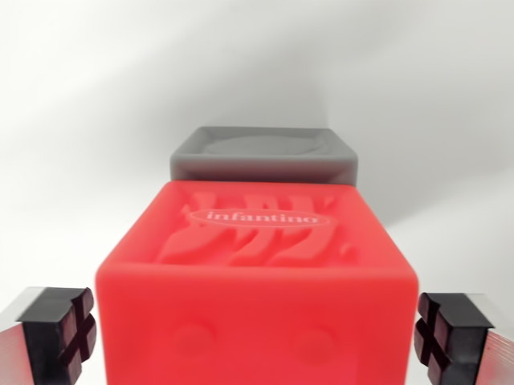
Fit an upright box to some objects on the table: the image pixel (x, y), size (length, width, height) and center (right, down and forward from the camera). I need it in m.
gray rubber block: [316, 156]; [0.057, 0.009, 0.052]; [0.005, -0.015, 0.141] m

